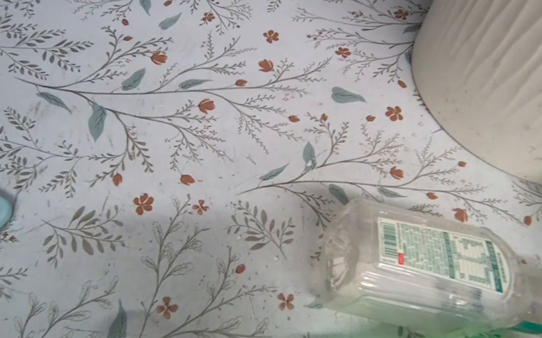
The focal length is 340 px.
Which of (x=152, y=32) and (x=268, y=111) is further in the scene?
(x=152, y=32)

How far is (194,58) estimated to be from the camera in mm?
343

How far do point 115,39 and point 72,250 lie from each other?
0.21m

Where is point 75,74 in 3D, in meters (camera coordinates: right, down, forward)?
(-0.188, -0.084, 0.315)

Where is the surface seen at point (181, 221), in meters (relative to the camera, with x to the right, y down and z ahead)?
(-0.070, 0.038, 0.256)

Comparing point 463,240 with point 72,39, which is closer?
point 463,240

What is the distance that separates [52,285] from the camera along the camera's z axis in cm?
21.8

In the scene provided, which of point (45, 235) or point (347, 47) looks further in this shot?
point (347, 47)

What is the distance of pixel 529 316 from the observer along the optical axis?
8.56 inches

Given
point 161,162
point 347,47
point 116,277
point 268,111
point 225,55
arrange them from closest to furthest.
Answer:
point 116,277 → point 161,162 → point 268,111 → point 225,55 → point 347,47

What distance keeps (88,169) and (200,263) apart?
0.399ft

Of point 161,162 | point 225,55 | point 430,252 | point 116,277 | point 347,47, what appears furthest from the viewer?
point 347,47

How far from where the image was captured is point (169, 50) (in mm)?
343

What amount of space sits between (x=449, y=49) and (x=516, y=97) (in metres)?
0.06

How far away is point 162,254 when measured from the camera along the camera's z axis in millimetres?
241

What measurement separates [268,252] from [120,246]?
0.11 meters

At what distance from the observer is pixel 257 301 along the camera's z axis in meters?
0.23

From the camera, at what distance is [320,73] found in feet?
1.15

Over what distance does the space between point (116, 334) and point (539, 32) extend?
32.3 centimetres

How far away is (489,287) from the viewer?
0.651 feet

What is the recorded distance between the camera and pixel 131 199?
25.9cm

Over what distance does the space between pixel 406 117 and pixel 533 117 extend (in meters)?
0.09

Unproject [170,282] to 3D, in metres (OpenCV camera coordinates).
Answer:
(-0.072, 0.076, 0.232)
